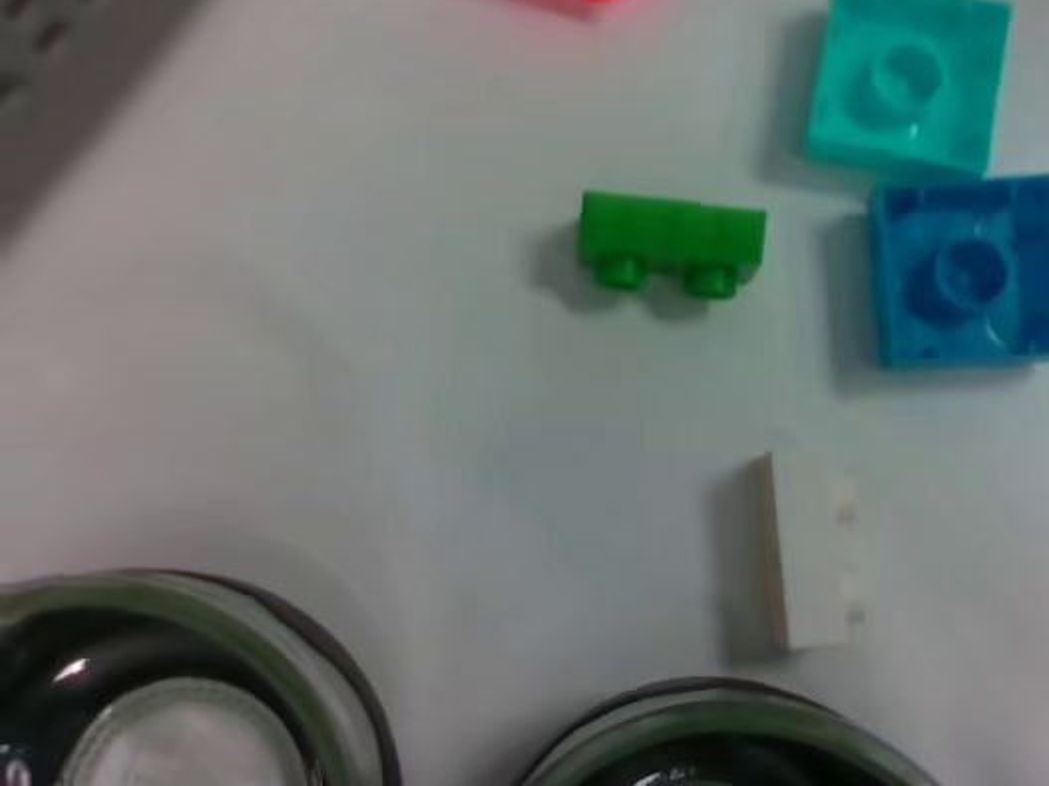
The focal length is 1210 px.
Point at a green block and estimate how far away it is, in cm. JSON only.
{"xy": [675, 239], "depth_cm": 20.4}
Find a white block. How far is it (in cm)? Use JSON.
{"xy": [807, 550], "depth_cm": 19.6}
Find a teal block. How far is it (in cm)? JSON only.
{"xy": [910, 74], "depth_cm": 21.7}
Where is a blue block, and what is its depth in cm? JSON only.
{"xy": [974, 271], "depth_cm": 21.2}
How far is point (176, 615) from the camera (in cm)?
17.5
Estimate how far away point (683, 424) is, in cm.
21.3
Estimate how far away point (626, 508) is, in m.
0.210
